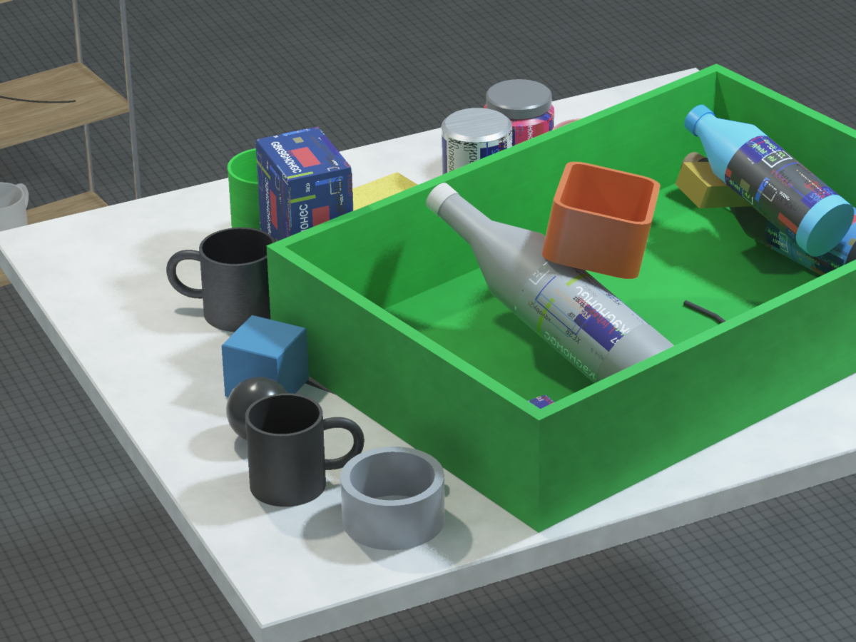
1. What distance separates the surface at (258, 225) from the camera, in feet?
Somewhere near 9.3 feet.
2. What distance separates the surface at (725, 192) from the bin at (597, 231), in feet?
I'd say 0.8 feet.
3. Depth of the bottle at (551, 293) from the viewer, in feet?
Roughly 8.6 feet.
